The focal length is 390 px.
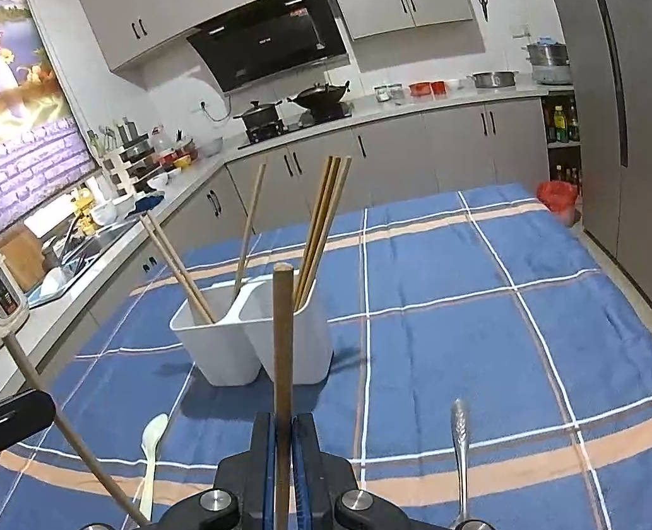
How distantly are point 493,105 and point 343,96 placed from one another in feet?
3.408

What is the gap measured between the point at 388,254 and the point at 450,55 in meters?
2.393

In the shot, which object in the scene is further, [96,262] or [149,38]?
[149,38]

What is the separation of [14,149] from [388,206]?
5.380 ft

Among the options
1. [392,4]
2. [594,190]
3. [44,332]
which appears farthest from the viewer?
[392,4]

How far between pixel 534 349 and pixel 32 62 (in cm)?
231.7

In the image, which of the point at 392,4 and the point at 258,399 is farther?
the point at 392,4

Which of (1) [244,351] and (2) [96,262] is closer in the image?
(1) [244,351]

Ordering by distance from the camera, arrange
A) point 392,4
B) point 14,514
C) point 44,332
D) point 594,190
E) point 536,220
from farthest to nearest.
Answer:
1. point 392,4
2. point 594,190
3. point 44,332
4. point 536,220
5. point 14,514

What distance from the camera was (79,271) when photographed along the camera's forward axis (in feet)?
3.766

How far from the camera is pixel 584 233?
185.0cm

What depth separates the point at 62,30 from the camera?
163.3 centimetres

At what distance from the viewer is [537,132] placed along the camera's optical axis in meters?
2.007

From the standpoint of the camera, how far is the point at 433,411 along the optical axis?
313 mm

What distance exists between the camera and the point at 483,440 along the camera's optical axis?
0.271 meters

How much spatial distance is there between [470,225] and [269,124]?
2.068 m

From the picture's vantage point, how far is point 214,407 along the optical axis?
0.384 meters

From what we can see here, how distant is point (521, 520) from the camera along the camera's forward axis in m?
0.202

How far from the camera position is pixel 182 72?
246.5cm

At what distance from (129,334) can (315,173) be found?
1.832m

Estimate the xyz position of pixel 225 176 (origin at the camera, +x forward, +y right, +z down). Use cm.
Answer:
(223.6, -58.5, -53.9)

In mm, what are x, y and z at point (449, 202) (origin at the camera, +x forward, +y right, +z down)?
(675, 224, -118)

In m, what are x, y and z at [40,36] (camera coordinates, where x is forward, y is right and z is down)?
(1.442, -1.491, -1.373)
